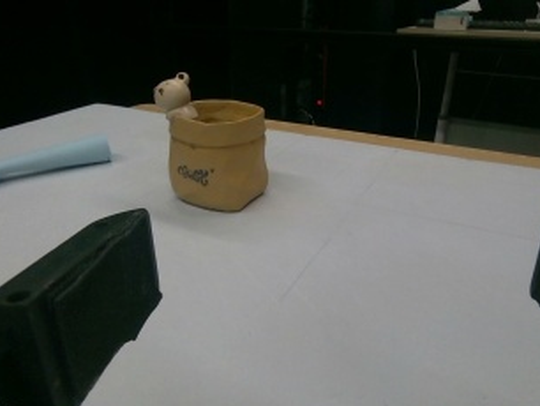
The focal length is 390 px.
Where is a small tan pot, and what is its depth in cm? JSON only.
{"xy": [217, 154], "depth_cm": 29.3}
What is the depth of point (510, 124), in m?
1.601
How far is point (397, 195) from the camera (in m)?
0.346
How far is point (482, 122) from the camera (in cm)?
164.4
